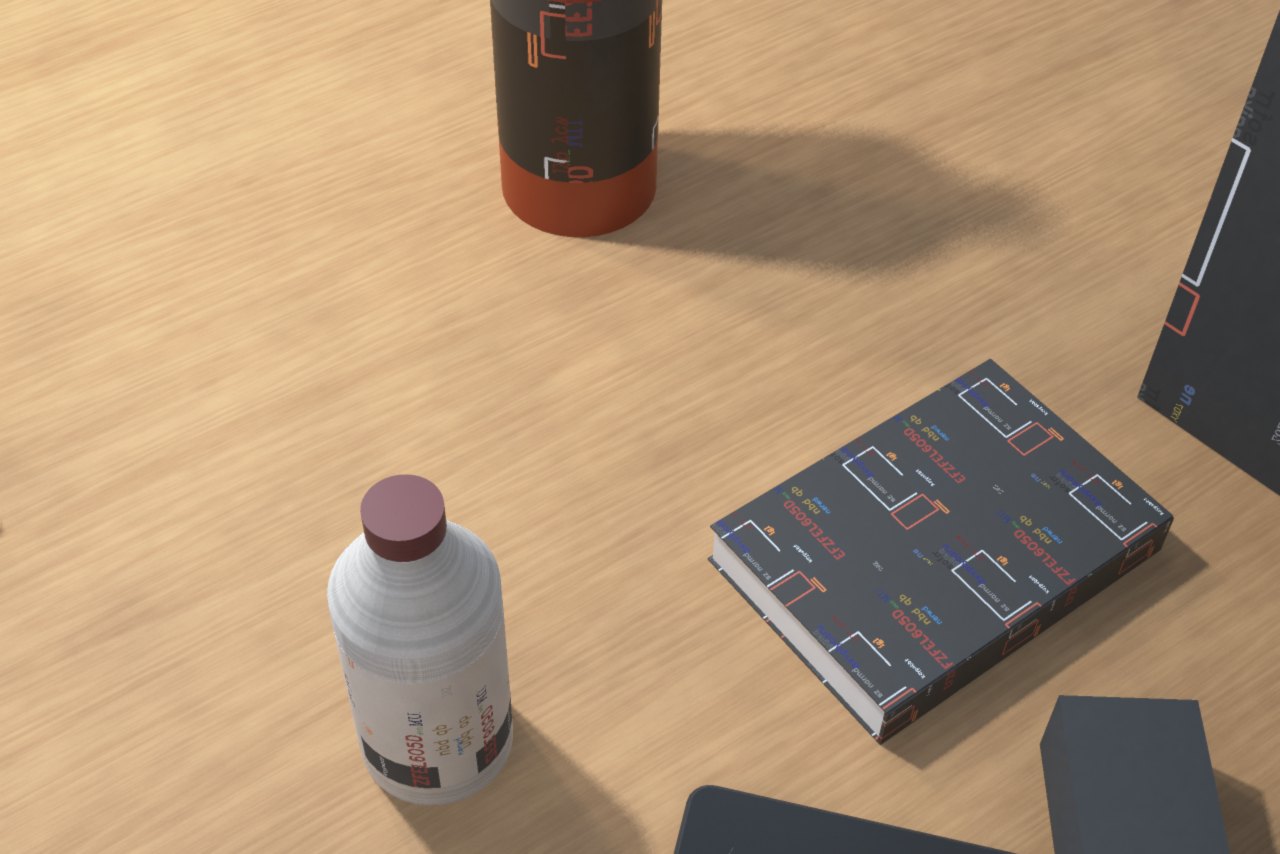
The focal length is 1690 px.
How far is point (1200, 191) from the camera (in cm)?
96.4
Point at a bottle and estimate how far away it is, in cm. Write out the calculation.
Location: (422, 646)
Endpoints: (340, 656), (503, 621)
Size in the image = sqrt((503 - 340)**2 + (656 - 621)**2) = 167 px
Actual size ~ 6.3 cm
Distance from the camera = focal length * actual size / size in the image = 1690 * 6.3 / 167 = 63.8 cm
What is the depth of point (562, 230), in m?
0.929
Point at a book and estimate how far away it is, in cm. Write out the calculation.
Location: (936, 546)
Endpoints: (866, 432), (1017, 649)
Size in the image = sqrt((1017 - 866)**2 + (649 - 432)**2) = 264 px
Actual size ~ 12.6 cm
Distance from the camera = focal length * actual size / size in the image = 1690 * 12.6 / 264 = 80.7 cm
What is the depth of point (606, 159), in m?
0.892
